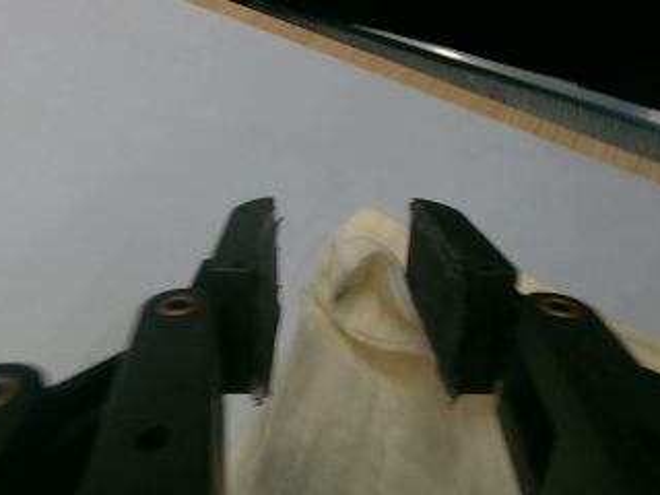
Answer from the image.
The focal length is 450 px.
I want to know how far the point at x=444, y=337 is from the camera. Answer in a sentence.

In this image, the depth of the point at x=444, y=337 is roughly 87 millimeters.

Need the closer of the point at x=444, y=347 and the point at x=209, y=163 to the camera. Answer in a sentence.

Of the point at x=444, y=347 and the point at x=209, y=163, the one in front from the camera's view is the point at x=444, y=347.

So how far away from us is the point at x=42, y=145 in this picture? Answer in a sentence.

Along the camera's viewing axis, the point at x=42, y=145 is 178 millimeters out.

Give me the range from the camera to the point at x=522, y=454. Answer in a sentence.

From the look of it, the point at x=522, y=454 is 72 millimeters from the camera.

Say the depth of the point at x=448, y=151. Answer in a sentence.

The distance between the lens and the point at x=448, y=151 is 193 millimeters.

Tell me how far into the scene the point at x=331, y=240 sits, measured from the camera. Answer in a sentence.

The picture puts the point at x=331, y=240 at a depth of 163 millimeters.

